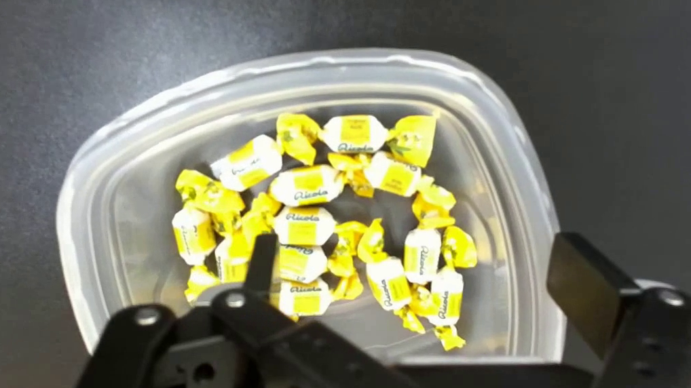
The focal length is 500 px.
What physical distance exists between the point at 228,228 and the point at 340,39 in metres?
0.086

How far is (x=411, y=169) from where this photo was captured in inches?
7.59

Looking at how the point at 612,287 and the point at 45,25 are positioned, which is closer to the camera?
the point at 612,287

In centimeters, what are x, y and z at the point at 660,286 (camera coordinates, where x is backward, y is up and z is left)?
(-12.5, -2.3, -7.7)

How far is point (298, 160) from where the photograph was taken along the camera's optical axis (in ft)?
0.645

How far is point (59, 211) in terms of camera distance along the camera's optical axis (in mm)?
210

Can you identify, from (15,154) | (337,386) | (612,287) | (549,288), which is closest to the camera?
(337,386)

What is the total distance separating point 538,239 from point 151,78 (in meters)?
0.172

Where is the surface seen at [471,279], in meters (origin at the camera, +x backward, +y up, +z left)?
(-0.216, -0.037, -0.054)

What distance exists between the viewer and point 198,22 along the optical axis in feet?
0.631

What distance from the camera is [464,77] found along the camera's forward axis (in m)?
0.195

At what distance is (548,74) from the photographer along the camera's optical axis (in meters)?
0.197

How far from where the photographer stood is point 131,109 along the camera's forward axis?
7.92 inches

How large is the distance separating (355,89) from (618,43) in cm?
10.0

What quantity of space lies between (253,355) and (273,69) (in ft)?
0.414

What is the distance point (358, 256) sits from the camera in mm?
207

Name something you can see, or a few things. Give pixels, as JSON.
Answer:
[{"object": "small clear see-through squarish-round container", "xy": [364, 64]}]

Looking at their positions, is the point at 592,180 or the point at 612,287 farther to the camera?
the point at 592,180
